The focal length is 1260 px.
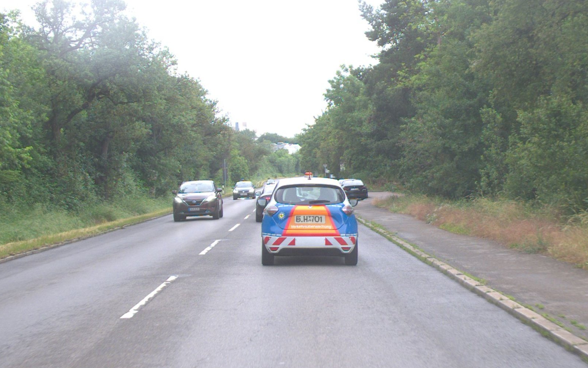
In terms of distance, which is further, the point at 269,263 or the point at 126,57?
the point at 126,57

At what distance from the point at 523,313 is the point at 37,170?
38.8 metres

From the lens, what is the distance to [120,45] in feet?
176

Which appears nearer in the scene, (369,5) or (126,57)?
(126,57)

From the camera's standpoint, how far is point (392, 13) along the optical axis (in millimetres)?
61288

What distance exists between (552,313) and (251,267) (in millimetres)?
8758

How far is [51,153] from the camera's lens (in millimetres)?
50468

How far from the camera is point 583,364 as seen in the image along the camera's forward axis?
414 inches

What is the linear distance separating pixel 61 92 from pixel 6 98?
22.3ft

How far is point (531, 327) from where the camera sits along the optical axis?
42.6 ft

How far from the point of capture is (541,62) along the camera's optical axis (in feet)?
77.4

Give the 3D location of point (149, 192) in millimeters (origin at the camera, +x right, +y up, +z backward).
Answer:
(-8870, -531, -77862)

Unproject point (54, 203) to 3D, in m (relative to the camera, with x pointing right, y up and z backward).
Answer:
(-9.50, -0.76, -50.26)

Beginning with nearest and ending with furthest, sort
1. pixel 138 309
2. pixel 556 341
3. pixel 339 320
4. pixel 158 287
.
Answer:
pixel 556 341, pixel 339 320, pixel 138 309, pixel 158 287

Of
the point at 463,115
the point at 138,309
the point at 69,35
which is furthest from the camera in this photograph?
the point at 69,35

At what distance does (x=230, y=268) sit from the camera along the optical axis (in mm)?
20937

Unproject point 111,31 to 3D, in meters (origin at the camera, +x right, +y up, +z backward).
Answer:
(-8.05, 6.64, -55.87)

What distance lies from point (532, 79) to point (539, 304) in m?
9.91

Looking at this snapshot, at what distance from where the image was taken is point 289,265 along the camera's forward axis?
2185 cm

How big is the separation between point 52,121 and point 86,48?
386 centimetres

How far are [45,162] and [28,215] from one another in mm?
7425

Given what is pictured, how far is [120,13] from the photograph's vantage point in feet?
179

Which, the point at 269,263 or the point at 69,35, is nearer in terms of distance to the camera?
the point at 269,263
